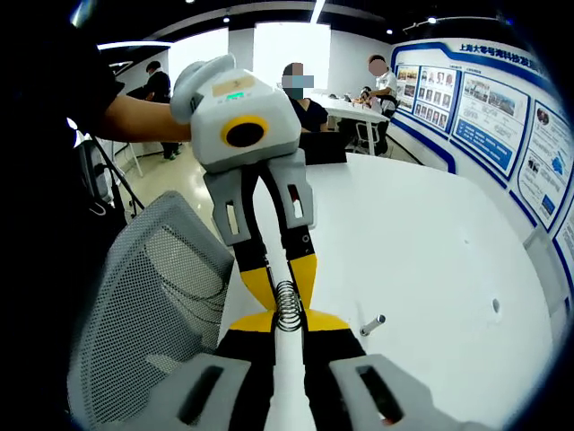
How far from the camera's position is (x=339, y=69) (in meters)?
3.154

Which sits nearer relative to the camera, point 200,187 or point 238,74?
point 238,74

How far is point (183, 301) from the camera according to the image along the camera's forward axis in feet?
0.768

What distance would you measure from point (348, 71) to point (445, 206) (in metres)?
4.378

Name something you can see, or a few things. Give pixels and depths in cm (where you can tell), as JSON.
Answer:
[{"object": "mesh chair", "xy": [152, 304]}, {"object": "pin", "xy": [372, 324], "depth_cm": 20.3}, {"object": "spring", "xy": [288, 304], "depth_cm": 13.0}]

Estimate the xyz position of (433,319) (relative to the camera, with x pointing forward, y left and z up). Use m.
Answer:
(0.228, -0.252, -0.170)

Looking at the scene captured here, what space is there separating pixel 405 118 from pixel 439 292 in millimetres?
4018

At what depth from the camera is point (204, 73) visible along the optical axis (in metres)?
0.084

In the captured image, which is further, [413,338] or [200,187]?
[200,187]

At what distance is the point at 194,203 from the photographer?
1.744m

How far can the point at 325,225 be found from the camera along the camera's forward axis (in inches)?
15.67

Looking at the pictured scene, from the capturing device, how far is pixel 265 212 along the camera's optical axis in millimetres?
425

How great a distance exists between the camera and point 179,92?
0.082 metres

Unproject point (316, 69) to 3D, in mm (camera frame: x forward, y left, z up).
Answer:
(3214, -580, 3435)

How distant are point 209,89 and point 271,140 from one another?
0.054m

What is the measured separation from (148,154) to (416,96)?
17.876 feet

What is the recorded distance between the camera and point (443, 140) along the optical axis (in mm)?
1964

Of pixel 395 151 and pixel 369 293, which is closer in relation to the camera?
pixel 369 293
